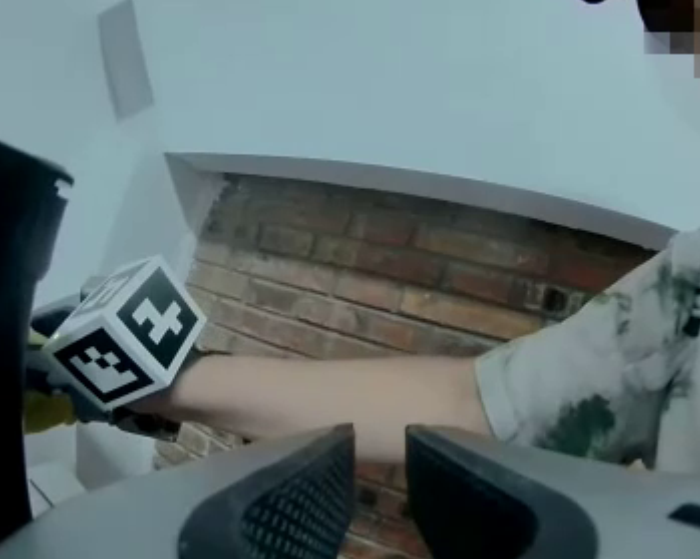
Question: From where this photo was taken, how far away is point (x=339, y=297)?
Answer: Around 54.7cm

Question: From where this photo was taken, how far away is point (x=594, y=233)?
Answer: Around 41.4cm

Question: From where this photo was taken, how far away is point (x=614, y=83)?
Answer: Around 28.1cm

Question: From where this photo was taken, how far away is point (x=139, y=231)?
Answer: Around 55.5cm

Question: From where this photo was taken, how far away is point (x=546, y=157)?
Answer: Around 32.8cm

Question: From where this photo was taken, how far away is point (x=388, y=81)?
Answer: Around 37.9cm

